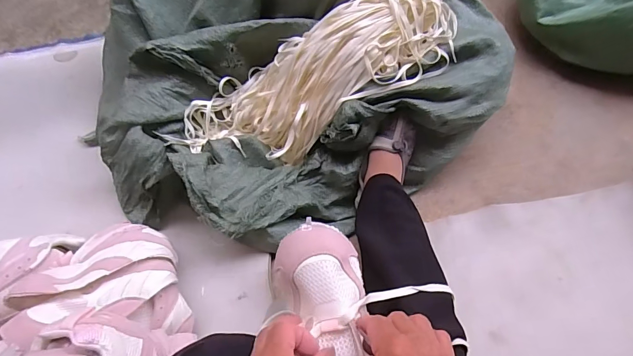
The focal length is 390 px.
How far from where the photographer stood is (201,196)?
2.053 feet

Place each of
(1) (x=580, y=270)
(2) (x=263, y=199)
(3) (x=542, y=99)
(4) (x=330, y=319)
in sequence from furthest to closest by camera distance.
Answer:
1. (3) (x=542, y=99)
2. (1) (x=580, y=270)
3. (2) (x=263, y=199)
4. (4) (x=330, y=319)

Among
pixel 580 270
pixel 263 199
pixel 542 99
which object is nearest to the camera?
pixel 263 199

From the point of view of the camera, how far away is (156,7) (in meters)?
0.738

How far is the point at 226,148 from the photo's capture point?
28.16 inches

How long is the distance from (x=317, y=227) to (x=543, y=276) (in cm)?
57.8

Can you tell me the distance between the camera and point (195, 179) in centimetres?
62.2

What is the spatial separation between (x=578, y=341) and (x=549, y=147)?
39.9 cm

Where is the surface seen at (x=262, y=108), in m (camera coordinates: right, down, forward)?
(-0.104, -0.136, 0.747)

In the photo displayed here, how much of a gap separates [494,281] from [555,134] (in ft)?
1.300

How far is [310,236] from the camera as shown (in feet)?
1.215

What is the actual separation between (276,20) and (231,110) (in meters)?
0.194

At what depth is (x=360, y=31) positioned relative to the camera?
0.645 m

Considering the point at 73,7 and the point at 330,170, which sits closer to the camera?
the point at 330,170

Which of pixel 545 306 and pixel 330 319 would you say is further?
pixel 545 306

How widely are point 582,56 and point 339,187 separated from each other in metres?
0.716

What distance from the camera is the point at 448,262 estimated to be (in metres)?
0.729

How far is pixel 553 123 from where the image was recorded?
2.918ft

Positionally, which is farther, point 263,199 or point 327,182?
point 327,182

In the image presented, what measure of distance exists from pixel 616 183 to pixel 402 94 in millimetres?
546

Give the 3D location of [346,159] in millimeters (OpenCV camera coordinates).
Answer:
(56, -35, 729)

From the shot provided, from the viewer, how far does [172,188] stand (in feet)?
2.373

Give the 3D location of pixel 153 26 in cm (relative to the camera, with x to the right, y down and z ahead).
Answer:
(-31.2, -29.2, 74.0)
